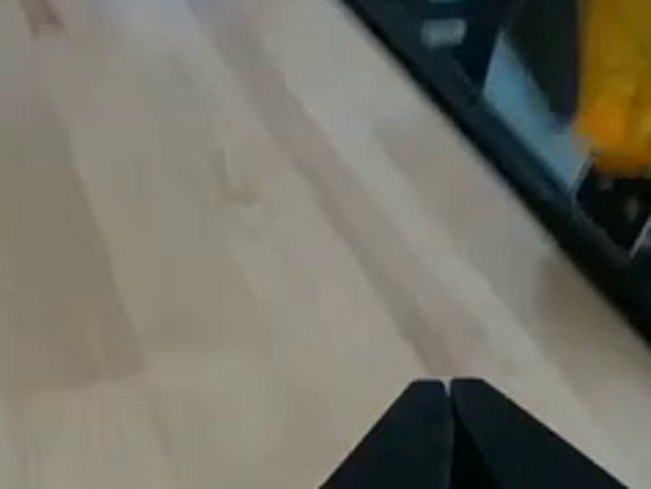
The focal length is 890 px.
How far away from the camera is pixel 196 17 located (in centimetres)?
51.7

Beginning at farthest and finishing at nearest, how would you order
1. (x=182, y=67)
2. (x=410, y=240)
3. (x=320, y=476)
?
(x=182, y=67)
(x=410, y=240)
(x=320, y=476)

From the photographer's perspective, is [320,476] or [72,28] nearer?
[320,476]

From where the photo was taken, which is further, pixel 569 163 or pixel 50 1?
pixel 50 1

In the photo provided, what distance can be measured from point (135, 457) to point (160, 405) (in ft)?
0.074

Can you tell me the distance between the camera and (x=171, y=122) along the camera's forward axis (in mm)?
425

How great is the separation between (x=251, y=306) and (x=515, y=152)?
174mm

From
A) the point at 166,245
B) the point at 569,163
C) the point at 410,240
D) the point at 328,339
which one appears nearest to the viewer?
the point at 328,339

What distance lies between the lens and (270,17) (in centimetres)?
53.1

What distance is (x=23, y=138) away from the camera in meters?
0.398

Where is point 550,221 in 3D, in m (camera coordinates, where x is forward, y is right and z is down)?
(0.401, 0.102, -0.010)

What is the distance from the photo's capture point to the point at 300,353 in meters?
0.317

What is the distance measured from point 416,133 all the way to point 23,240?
7.91 inches

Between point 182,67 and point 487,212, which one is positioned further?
point 182,67

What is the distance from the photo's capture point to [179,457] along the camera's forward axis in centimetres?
27.4

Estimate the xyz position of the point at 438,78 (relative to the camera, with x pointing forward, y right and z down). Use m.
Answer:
(0.491, 0.062, -0.091)

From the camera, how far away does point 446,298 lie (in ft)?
1.152

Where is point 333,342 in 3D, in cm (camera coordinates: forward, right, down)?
(32.3, 0.3, 3.5)

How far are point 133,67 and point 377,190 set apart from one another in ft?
0.493

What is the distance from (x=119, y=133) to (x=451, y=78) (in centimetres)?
18.7

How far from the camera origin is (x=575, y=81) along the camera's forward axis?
0.776 ft

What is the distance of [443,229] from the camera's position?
38.8 centimetres

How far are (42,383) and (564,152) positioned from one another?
0.276 meters
